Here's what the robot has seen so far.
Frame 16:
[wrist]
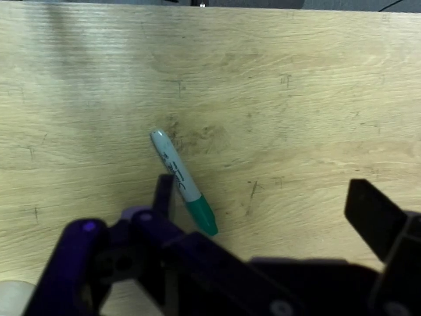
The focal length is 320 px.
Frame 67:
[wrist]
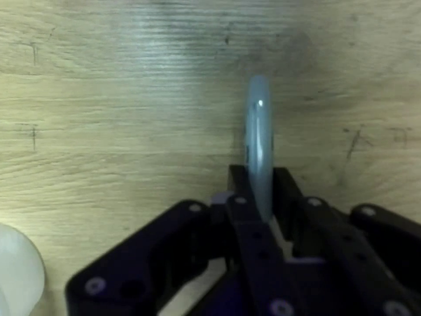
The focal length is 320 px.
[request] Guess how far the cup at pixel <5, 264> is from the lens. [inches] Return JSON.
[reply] {"estimate_in": 8.8}
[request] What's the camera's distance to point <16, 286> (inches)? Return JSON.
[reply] {"estimate_in": 8.8}
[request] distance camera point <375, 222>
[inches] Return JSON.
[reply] {"estimate_in": 4.6}
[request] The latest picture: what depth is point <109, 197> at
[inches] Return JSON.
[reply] {"estimate_in": 10.1}
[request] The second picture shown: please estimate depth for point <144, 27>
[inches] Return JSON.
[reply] {"estimate_in": 9.3}
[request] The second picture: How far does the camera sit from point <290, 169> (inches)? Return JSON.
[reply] {"estimate_in": 10.0}
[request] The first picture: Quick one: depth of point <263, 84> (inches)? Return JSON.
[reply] {"estimate_in": 14.6}
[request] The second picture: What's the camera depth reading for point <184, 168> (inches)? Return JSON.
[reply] {"estimate_in": 9.9}
